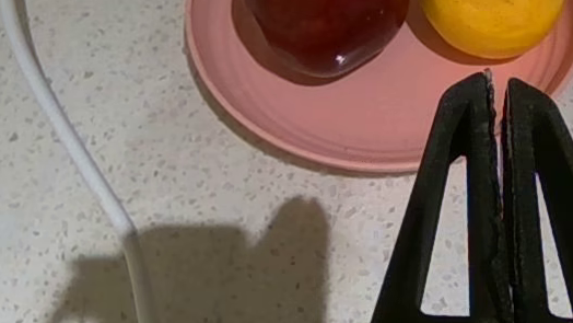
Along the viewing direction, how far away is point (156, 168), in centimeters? Estimated at 29.5 cm.
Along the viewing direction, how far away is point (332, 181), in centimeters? Estimated at 28.2 cm.
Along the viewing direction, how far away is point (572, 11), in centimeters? Estimated at 28.4 cm.
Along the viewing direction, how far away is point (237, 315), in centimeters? Estimated at 26.5 cm.
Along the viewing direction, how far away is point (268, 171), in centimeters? Estimated at 28.8 cm.
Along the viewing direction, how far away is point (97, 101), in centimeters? Estimated at 31.3 cm.
